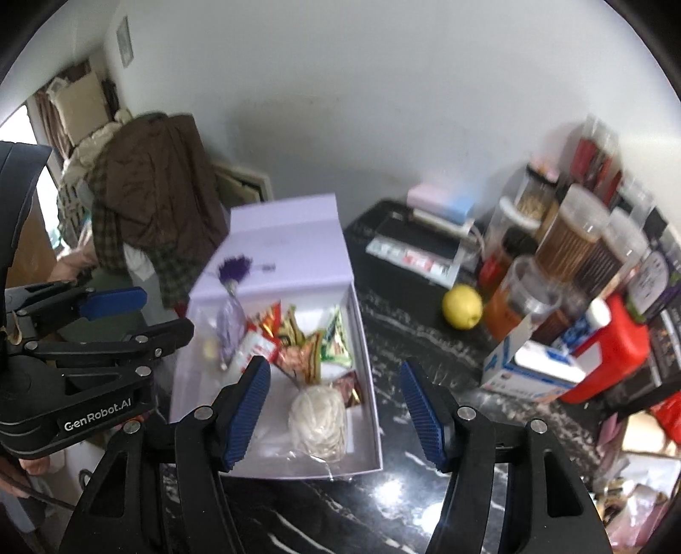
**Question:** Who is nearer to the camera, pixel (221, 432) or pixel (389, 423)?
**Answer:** pixel (221, 432)

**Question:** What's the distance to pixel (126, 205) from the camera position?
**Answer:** 52.8 centimetres

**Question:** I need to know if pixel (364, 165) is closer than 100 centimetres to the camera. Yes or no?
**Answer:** yes

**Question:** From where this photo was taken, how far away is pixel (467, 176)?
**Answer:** 38.9 centimetres

